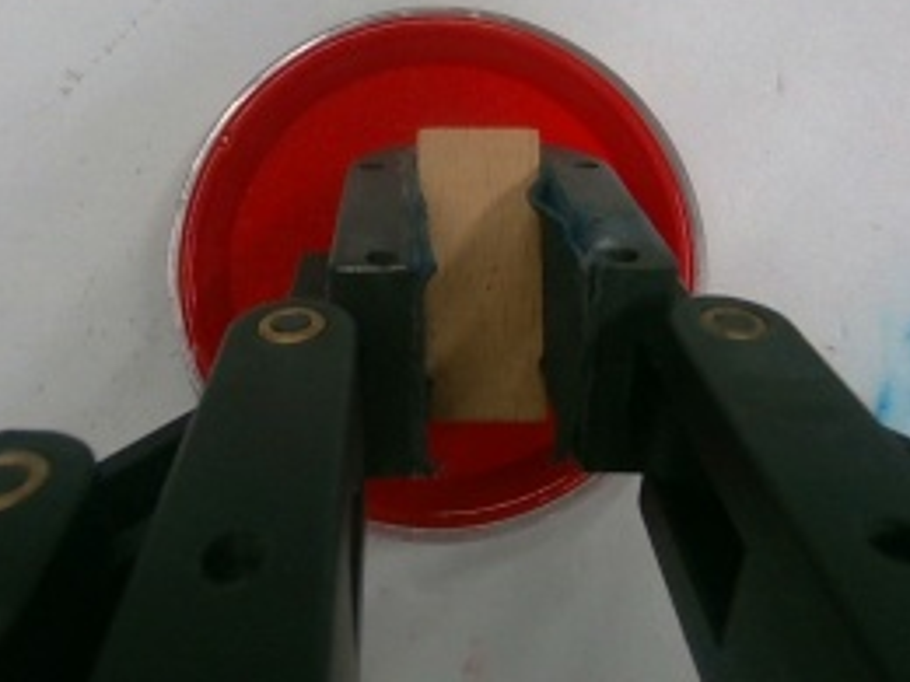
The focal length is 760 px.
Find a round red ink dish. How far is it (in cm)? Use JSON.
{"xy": [404, 71], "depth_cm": 11.7}
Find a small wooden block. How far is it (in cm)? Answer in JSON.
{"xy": [477, 162], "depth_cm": 8.9}
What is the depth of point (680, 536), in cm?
7.5
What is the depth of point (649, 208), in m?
0.114
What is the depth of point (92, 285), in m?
0.126
